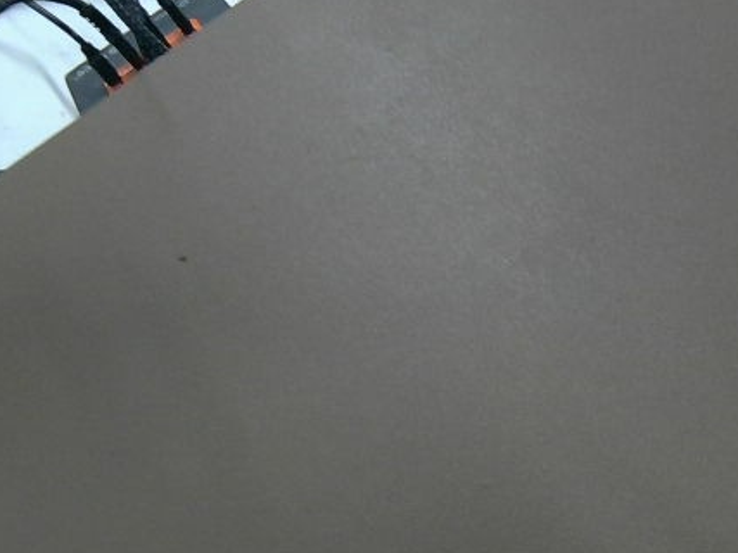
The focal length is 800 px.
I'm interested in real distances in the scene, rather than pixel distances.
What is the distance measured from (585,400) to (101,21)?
0.290 m

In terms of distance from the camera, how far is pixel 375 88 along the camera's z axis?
11.28 inches

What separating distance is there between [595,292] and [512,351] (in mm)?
32

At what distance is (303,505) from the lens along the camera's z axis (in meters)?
0.243

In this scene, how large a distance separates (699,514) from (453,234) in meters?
0.111

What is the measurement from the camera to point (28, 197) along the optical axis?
30.3 cm

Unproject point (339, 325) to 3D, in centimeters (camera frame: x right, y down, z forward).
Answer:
(-0.9, 1.6, 25.9)

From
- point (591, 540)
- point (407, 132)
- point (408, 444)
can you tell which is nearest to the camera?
point (591, 540)

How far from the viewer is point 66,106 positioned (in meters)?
0.444

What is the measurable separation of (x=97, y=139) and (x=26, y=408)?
10.2cm

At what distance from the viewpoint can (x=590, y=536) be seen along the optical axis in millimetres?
221

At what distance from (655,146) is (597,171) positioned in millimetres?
21

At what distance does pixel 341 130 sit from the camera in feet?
0.931

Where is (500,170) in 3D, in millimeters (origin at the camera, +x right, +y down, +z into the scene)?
(44, -36, 265)

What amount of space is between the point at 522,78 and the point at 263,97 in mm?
95

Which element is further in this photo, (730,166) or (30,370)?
(30,370)

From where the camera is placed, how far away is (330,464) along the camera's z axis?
0.803 ft

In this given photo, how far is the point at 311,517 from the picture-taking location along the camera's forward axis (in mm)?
241

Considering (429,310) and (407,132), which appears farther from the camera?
(407,132)

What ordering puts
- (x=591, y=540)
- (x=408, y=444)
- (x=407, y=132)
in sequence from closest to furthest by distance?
(x=591, y=540) → (x=408, y=444) → (x=407, y=132)

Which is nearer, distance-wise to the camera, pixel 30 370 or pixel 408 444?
pixel 408 444

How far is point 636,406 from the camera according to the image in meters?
0.230

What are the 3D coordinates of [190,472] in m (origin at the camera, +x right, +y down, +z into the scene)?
(-0.056, 0.061, 0.254)
